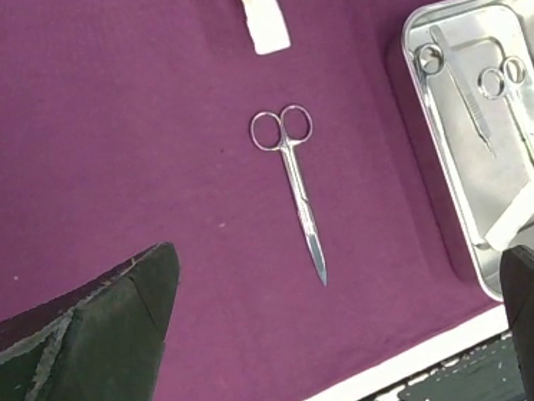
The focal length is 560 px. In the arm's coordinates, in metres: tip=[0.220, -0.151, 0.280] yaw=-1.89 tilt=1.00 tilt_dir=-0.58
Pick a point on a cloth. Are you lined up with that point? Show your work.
Cloth: pixel (69, 79)
Where the gripper would land if lowered vertically: (205, 245)
Error right in the picture ≈ -0.092 m
Error up in the picture ≈ 0.110 m
Picture right, in the arm's axes = (cos(yaw), sin(yaw)) = (cos(-1.89), sin(-1.89)) = (-0.314, -0.949)
Picture up, in the arm's axes = (-sin(yaw), cos(yaw)) = (0.949, -0.314)
Move = error right × picture right + error up × picture up = -0.092 × (-0.314, -0.949) + 0.110 × (0.949, -0.314) = (0.133, 0.053) m
Target = tip + move = (0.220, -0.151) + (0.133, 0.053) = (0.353, -0.098) m
Distance to move = √(0.133² + 0.053²) = 0.143 m
Lined up (within 0.02 m)? 0.143 ≥ 0.02, so no
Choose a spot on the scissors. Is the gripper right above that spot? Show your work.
Scissors: pixel (287, 143)
Where the gripper would land if lowered vertically: (205, 245)
Error right in the picture ≈ 0.058 m
Error up in the picture ≈ 0.075 m
Picture right, in the arm's axes = (cos(yaw), sin(yaw)) = (cos(-1.89), sin(-1.89)) = (-0.314, -0.949)
Picture up, in the arm's axes = (-sin(yaw), cos(yaw)) = (0.949, -0.314)
Move = error right × picture right + error up × picture up = 0.058 × (-0.314, -0.949) + 0.075 × (0.949, -0.314) = (0.053, -0.079) m
Target = tip + move = (0.220, -0.151) + (0.053, -0.079) = (0.273, -0.230) m
Distance to move = √(0.053² + (-0.079)²) = 0.095 m
Lined up (within 0.02 m)? 0.095 ≥ 0.02, so no
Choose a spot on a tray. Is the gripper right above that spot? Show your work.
Tray: pixel (511, 162)
Where the gripper would land if lowered vertically: (205, 245)
Error right in the picture ≈ 0.267 m
Error up in the picture ≈ 0.070 m
Picture right, in the arm's axes = (cos(yaw), sin(yaw)) = (cos(-1.89), sin(-1.89)) = (-0.314, -0.949)
Picture up, in the arm's axes = (-sin(yaw), cos(yaw)) = (0.949, -0.314)
Move = error right × picture right + error up × picture up = 0.267 × (-0.314, -0.949) + 0.070 × (0.949, -0.314) = (-0.017, -0.275) m
Target = tip + move = (0.220, -0.151) + (-0.017, -0.275) = (0.203, -0.426) m
Distance to move = √((-0.017)² + (-0.275)²) = 0.276 m
Lined up (within 0.02 m)? 0.276 ≥ 0.02, so no
